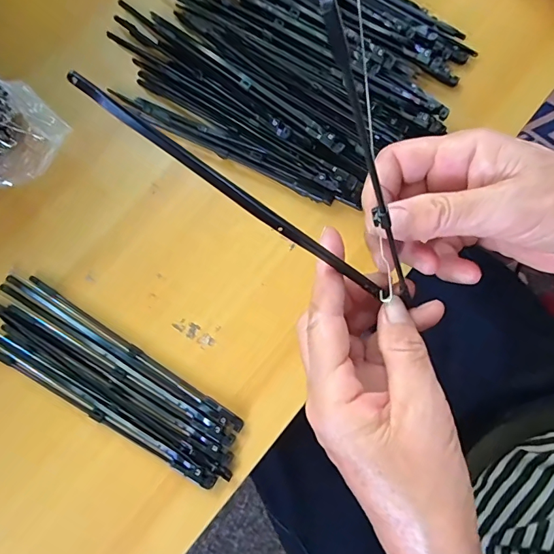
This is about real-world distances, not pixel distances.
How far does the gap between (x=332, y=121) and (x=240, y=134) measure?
6.6 centimetres

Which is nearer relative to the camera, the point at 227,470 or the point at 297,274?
the point at 227,470

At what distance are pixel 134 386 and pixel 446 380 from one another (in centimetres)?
28.2

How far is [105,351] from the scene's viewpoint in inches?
10.91

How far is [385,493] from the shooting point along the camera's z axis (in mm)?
172

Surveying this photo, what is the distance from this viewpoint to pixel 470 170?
0.204 meters

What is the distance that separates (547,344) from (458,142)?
0.837ft

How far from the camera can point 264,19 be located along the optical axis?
1.036 feet

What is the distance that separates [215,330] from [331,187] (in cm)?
12.5

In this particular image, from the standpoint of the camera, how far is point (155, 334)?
0.921 feet

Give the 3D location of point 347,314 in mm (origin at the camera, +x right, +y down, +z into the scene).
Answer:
(38, 20, 227)

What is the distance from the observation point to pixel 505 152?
7.72 inches

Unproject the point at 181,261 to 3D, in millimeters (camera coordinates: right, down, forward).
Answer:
(-67, -11, 293)

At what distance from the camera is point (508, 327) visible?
0.384 metres

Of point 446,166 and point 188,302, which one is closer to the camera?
point 446,166

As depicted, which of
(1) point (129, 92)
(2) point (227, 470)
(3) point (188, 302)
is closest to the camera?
(2) point (227, 470)

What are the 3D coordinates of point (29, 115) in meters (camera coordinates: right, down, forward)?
(-0.162, -0.106, 0.274)

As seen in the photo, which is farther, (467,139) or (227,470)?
(227,470)

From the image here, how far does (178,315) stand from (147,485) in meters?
0.108

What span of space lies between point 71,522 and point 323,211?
259 millimetres

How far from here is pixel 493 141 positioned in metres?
0.199

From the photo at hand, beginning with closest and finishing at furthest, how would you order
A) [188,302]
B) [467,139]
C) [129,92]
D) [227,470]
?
1. [467,139]
2. [227,470]
3. [188,302]
4. [129,92]

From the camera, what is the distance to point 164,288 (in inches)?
11.40
